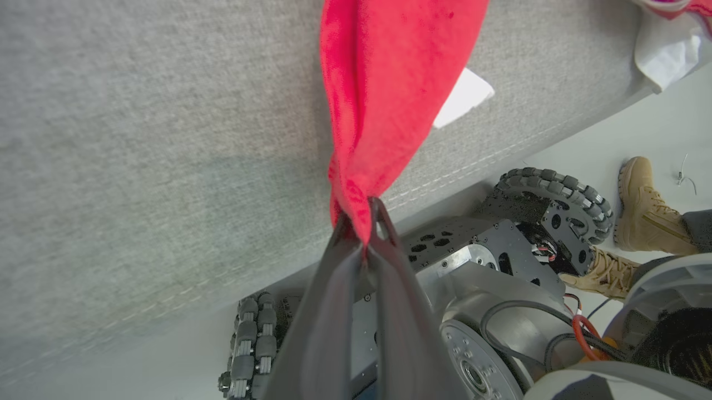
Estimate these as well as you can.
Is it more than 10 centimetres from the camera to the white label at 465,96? Yes
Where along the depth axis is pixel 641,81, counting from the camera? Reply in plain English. Roughly 19.5 centimetres.
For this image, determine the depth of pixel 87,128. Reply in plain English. Looks like 7.3 centimetres.
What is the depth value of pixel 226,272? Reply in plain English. It's roughly 10.3 centimetres from the lens.
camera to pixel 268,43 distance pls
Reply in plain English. Somewhere near 8.7 centimetres.
